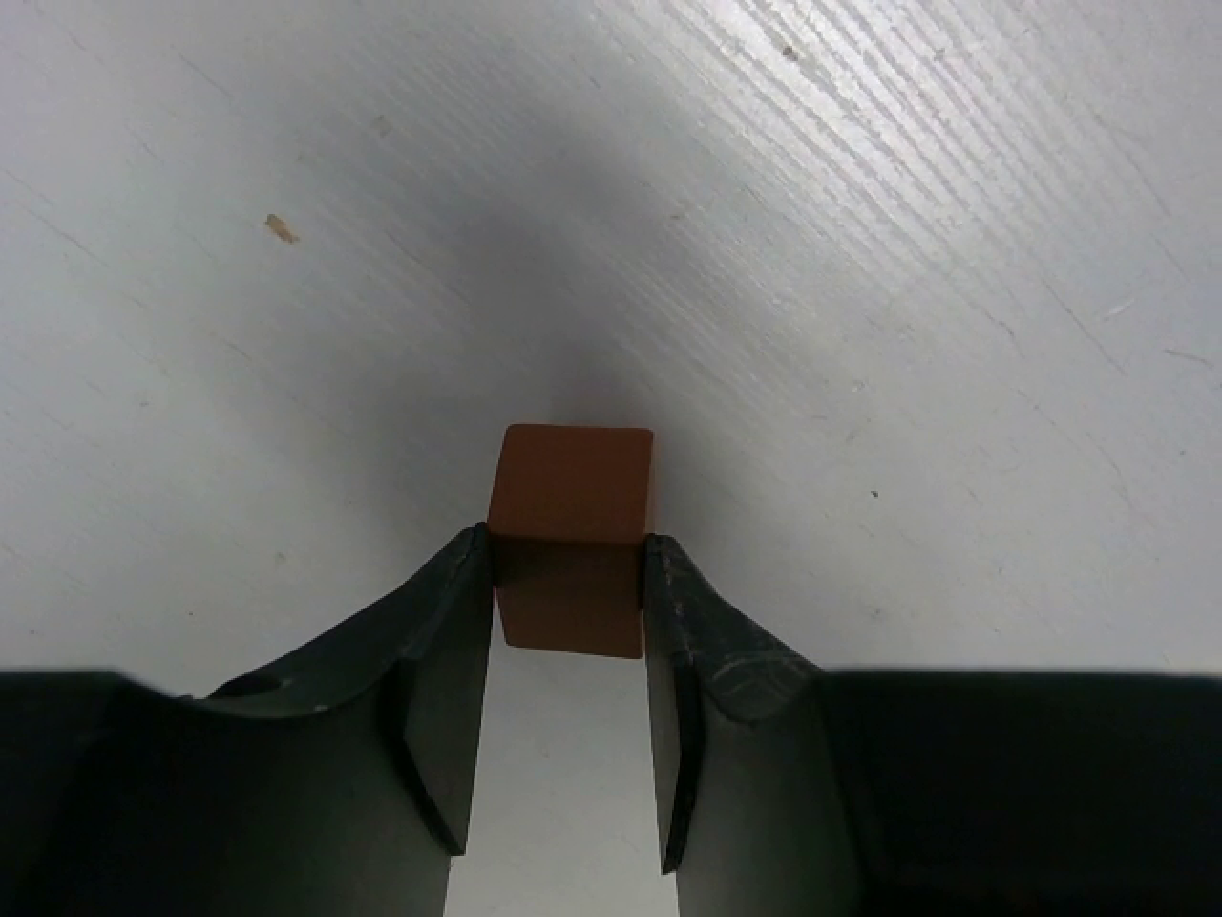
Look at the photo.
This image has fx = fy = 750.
The length of the brown block is about 4.6 cm.
The estimated width of the brown block is 2.8 cm.
